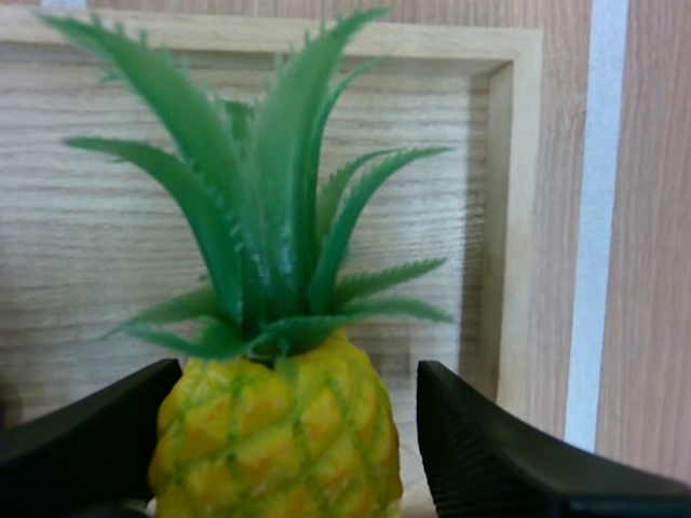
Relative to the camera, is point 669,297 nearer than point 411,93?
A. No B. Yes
A
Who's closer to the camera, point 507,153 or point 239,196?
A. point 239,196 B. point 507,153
A
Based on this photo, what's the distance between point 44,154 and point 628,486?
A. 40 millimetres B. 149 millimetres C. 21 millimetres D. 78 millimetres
B
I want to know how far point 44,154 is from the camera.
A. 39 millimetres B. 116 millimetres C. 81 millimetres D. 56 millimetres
B
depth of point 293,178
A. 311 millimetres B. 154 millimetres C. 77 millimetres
C
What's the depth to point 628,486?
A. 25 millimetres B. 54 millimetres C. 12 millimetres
B
